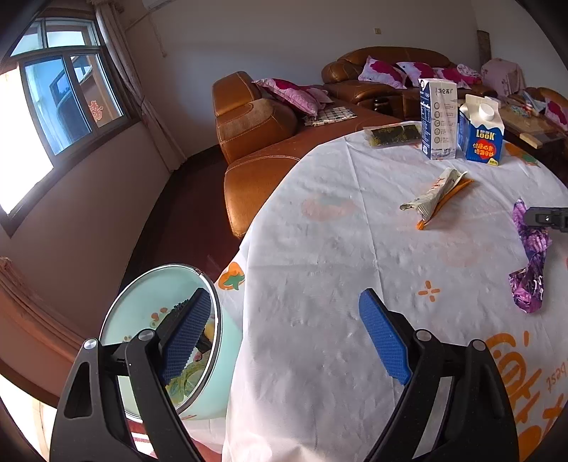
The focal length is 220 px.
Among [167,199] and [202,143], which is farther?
[202,143]

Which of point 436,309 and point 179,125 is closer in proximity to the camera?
point 436,309

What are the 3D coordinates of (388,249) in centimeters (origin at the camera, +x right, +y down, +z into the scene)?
(10.0, 1.5, 19.5)

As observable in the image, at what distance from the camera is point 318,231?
9.09 inches

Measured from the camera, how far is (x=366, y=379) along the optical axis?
0.372ft

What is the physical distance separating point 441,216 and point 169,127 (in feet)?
8.972

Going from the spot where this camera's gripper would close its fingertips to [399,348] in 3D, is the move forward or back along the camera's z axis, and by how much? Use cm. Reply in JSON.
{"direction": "back", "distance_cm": 6.4}

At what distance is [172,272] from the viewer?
278mm

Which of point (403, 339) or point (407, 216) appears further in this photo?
point (407, 216)

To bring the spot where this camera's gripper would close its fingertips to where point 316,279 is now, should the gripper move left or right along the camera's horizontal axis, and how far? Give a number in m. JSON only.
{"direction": "right", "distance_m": 0.028}

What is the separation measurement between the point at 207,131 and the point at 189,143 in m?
0.257

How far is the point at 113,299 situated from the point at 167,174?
158.6 cm

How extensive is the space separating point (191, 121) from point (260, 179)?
1963mm

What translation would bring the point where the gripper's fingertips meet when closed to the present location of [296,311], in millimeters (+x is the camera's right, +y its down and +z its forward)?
(10, 26, 35)

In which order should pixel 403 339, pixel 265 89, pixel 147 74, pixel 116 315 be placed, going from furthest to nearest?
pixel 147 74
pixel 265 89
pixel 116 315
pixel 403 339

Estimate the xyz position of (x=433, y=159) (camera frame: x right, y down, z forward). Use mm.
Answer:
(242, -121, 282)

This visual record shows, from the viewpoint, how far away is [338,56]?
197.1 centimetres

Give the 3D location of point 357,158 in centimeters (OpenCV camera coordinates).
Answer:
(11.4, -11.7, 31.6)

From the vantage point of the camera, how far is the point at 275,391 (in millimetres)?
116

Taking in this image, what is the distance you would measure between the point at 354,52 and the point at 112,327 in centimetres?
292.0

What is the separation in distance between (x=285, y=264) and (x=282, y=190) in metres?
0.134

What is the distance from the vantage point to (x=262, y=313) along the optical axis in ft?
0.549

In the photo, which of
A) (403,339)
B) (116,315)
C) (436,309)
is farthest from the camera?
(116,315)

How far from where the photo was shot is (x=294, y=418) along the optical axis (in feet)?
0.324

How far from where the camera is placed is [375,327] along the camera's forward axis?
90 mm

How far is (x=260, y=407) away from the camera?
11.1 centimetres

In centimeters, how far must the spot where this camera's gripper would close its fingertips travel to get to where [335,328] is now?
5.5
